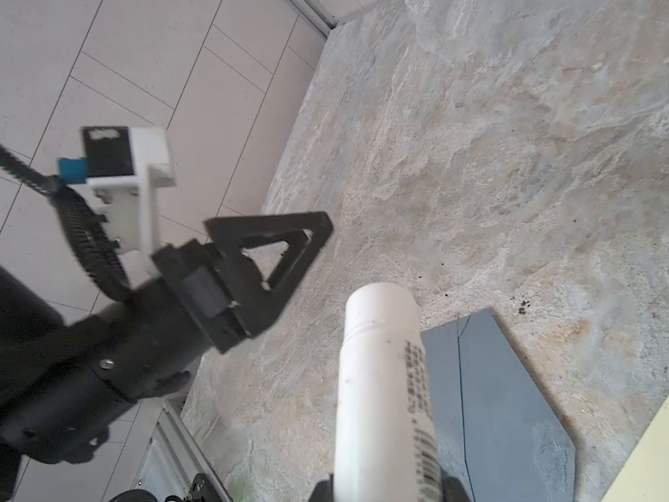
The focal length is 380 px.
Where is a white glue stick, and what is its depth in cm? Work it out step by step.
Position in the image: (381, 389)
Opposite edges: (335, 441), (434, 441)
Apparent size = 434 - 335 = 99 px
Physical size ≈ 2.3 cm
Distance from the camera = focal length · physical size / apparent size = 380 · 2.3 / 99 = 8.8 cm
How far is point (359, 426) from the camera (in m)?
0.089
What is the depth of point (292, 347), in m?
0.510
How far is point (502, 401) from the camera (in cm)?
30.0
